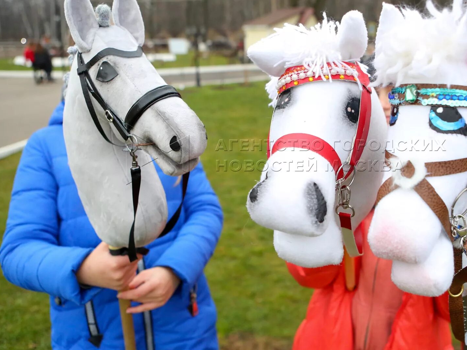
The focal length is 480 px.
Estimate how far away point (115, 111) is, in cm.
63.0
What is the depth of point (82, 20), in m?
0.63
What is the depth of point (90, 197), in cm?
67.9
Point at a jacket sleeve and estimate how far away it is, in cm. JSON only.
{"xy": [39, 232], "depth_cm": 78.2}
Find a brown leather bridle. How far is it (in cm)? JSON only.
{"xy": [443, 207], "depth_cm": 55.5}
